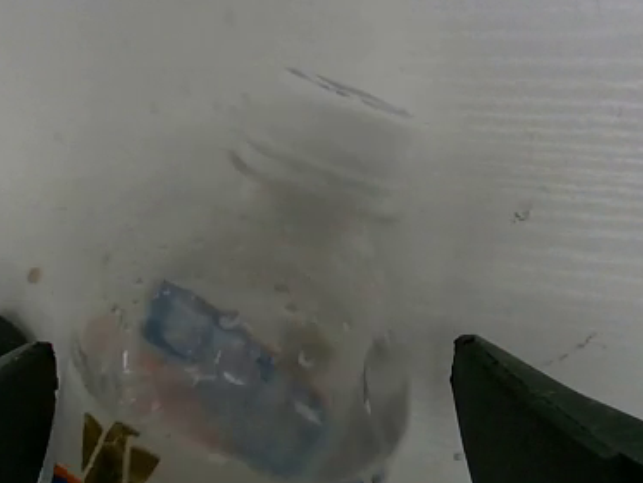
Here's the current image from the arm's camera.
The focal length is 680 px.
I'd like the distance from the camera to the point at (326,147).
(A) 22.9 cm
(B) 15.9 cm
(B) 15.9 cm
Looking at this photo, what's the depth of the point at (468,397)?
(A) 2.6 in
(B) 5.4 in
(B) 5.4 in
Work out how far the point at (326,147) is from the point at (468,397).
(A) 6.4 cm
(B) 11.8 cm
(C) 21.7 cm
(A) 6.4 cm
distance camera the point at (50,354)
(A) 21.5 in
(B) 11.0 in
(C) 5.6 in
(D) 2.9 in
(C) 5.6 in
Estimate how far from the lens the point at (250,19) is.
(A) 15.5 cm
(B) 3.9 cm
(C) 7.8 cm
(A) 15.5 cm
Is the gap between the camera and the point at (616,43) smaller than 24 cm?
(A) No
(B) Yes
(B) Yes
